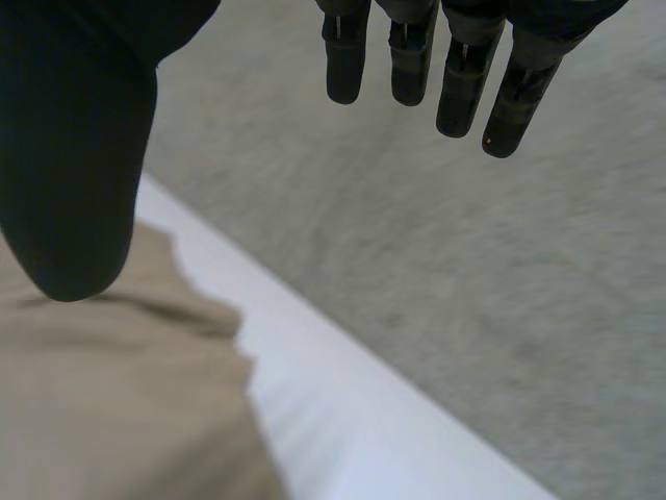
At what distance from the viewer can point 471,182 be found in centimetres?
62.6

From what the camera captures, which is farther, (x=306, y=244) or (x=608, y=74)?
(x=306, y=244)

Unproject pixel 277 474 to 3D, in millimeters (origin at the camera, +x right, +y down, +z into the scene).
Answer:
(-46, 202, 362)

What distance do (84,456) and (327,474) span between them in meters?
0.216

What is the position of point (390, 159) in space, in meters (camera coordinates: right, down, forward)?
(0.100, -0.141, 0.669)

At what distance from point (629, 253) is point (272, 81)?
0.625 m

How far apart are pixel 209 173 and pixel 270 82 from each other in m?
0.206

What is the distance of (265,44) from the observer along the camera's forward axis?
0.736 m

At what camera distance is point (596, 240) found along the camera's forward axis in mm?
571

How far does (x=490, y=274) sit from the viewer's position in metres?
0.625

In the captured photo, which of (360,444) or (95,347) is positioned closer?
(95,347)

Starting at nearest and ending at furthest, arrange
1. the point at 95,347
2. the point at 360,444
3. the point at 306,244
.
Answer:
the point at 95,347, the point at 360,444, the point at 306,244

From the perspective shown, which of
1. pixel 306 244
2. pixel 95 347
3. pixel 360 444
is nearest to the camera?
pixel 95 347

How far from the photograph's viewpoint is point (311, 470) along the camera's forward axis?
1.276 ft

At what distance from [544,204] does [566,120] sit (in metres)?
0.121

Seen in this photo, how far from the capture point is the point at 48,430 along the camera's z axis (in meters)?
0.288

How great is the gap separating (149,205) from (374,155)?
40.6 cm

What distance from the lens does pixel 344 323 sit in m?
0.715

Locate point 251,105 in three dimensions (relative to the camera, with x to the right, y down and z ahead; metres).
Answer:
(-0.144, -0.259, 0.754)

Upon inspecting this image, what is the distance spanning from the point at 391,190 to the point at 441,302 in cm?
19.8

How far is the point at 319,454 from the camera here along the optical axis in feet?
1.358

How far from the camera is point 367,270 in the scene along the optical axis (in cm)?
69.5

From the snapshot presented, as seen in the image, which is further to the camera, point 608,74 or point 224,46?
point 224,46
